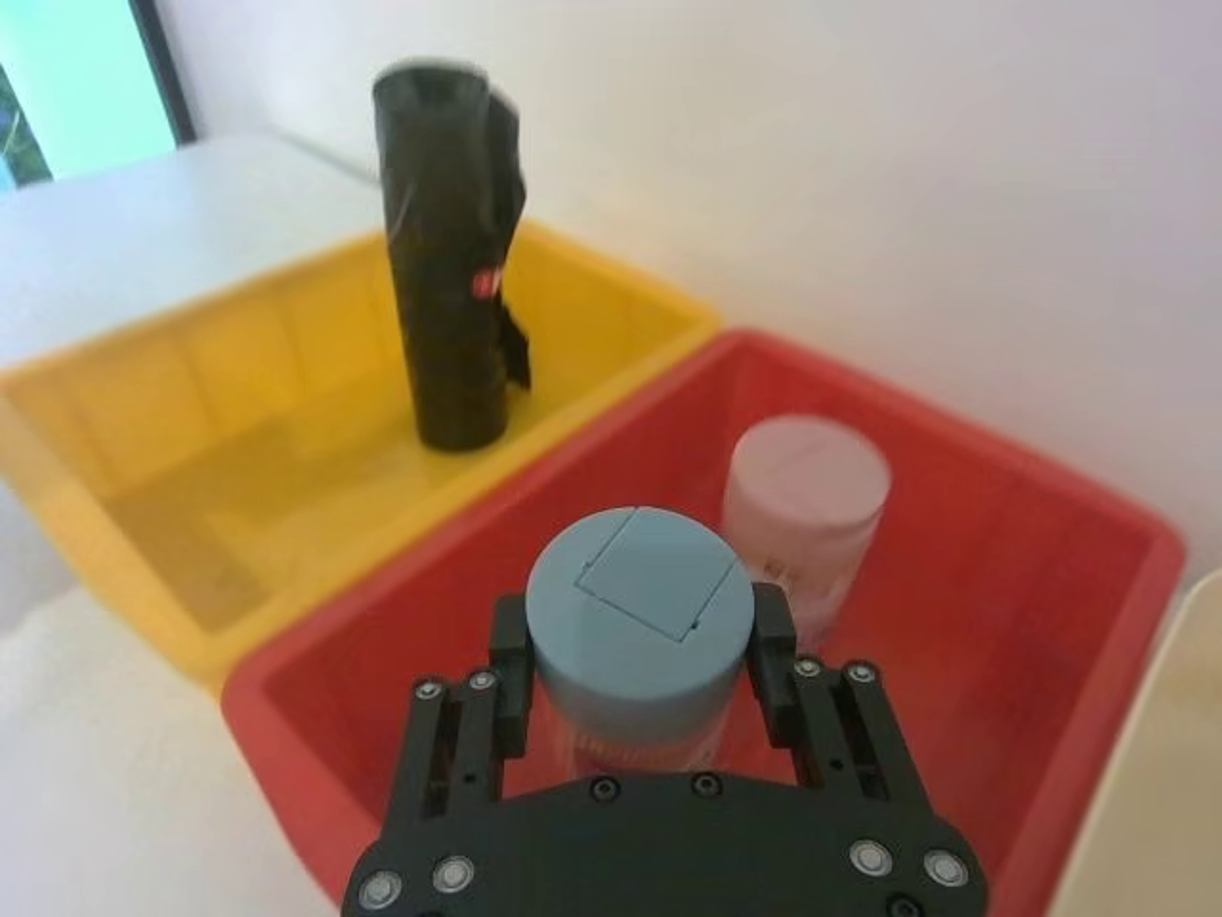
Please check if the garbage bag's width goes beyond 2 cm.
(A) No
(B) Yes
(B)
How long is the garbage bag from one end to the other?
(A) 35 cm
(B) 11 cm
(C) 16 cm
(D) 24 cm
(C)
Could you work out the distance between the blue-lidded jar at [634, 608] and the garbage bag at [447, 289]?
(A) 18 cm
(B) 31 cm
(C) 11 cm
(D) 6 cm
(A)
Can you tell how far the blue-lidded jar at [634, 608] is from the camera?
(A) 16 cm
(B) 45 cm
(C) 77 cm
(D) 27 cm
(A)
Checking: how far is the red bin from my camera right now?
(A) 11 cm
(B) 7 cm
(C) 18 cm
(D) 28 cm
(D)
